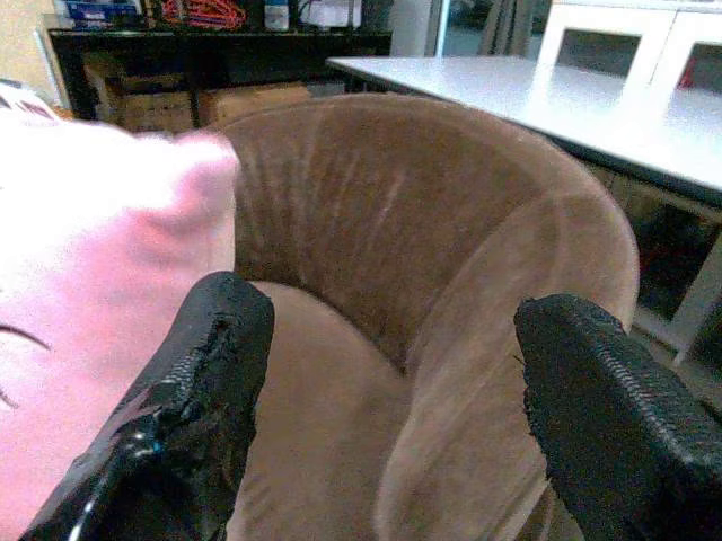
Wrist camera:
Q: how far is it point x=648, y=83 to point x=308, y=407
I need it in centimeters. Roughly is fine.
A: About 113 cm.
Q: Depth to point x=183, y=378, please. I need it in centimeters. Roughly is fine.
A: 6 cm, roughly.
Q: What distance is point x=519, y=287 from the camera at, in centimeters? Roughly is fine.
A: 45 cm.
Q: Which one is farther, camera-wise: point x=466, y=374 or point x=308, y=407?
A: Point x=308, y=407 is further away.
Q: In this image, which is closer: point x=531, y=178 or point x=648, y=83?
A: Point x=531, y=178 is nearer the lens.
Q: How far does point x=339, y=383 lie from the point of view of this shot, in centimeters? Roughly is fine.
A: Close to 66 cm.
